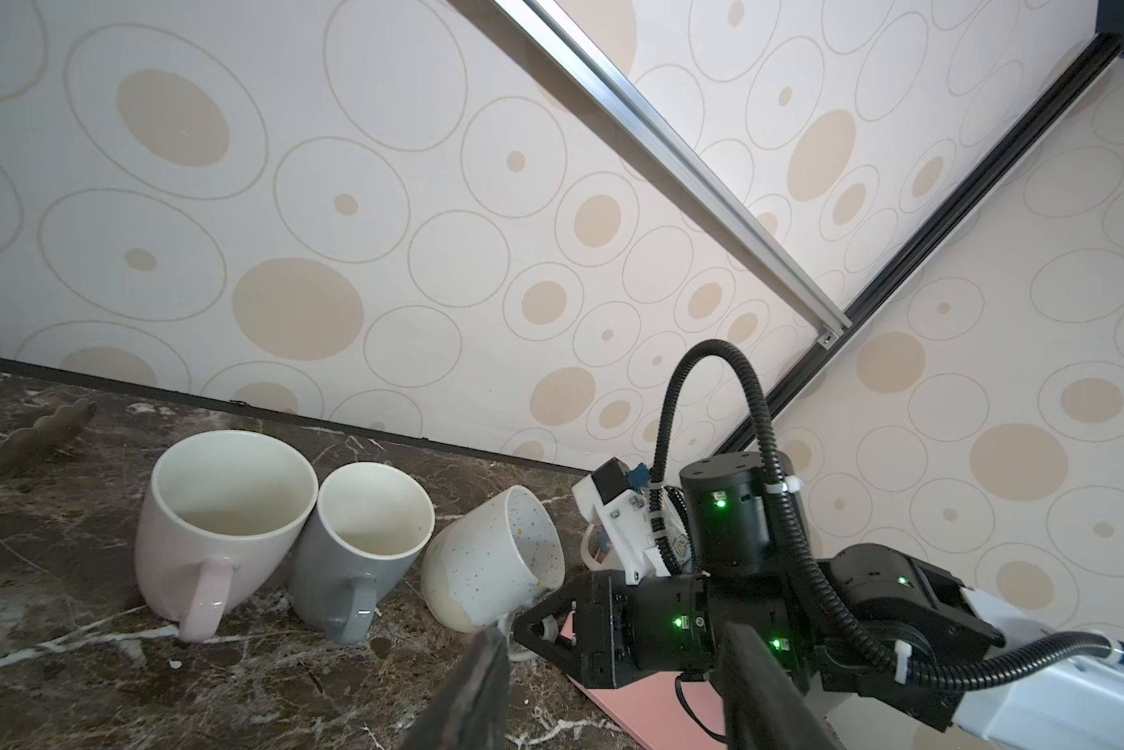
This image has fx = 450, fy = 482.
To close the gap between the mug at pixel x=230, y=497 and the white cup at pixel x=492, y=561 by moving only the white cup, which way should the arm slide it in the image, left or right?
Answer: Left
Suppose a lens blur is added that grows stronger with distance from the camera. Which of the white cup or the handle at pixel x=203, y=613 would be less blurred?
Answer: The handle
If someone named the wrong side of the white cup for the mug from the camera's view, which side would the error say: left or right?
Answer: Right
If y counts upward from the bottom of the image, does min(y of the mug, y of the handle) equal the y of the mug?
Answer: No
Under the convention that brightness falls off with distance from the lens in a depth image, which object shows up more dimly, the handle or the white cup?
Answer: The white cup
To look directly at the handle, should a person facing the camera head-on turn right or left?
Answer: Right
